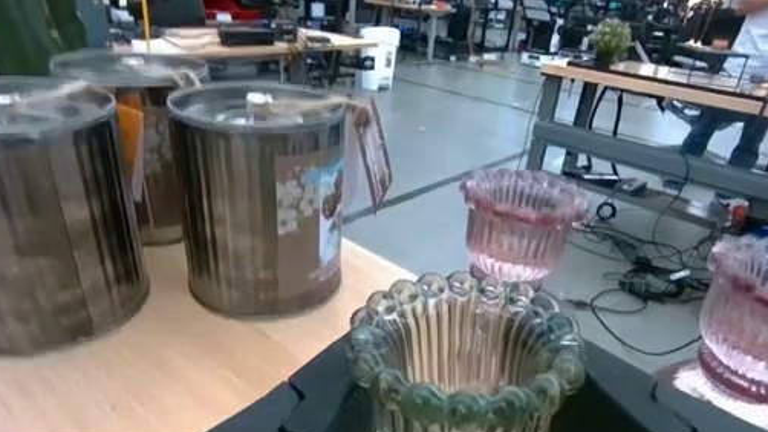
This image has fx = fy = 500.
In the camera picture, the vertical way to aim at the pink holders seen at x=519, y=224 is up.
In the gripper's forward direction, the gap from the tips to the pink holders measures five centimetres.
